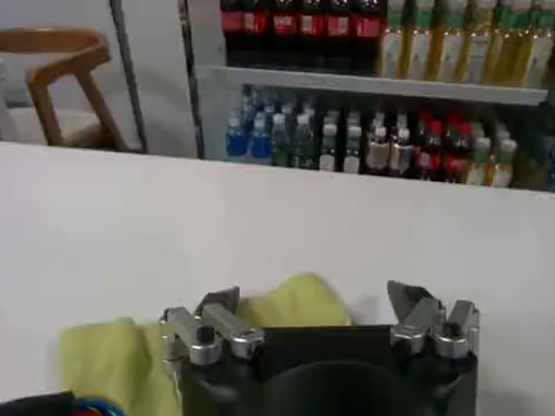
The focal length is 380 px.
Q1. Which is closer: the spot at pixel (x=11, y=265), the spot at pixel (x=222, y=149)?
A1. the spot at pixel (x=11, y=265)

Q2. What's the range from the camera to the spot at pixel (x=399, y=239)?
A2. around 272 mm

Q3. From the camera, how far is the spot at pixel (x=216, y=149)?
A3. around 1218 mm

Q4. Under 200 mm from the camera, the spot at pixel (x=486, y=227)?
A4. no

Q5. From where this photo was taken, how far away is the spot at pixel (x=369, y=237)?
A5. around 274 mm

